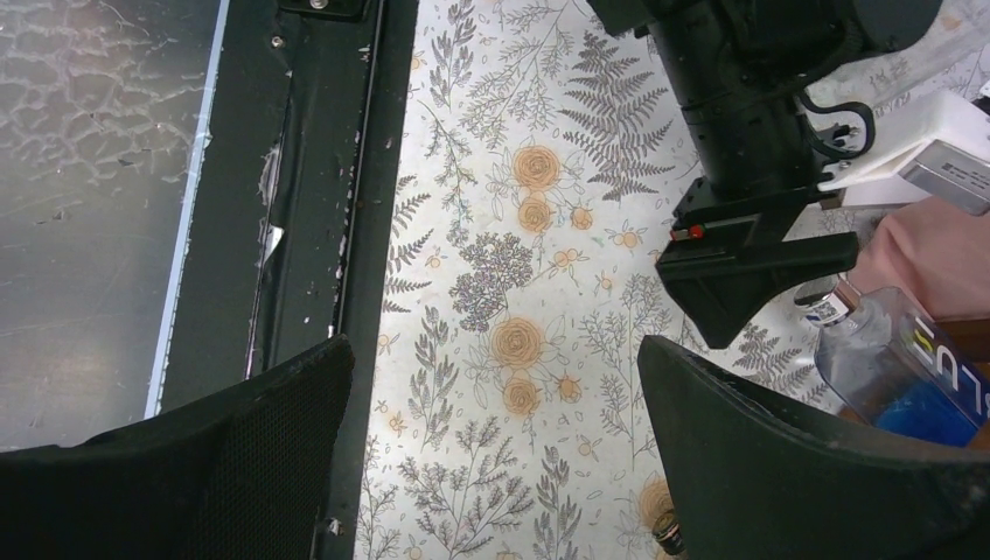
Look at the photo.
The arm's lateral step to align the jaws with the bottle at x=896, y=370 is twenty-seven centimetres to the right.
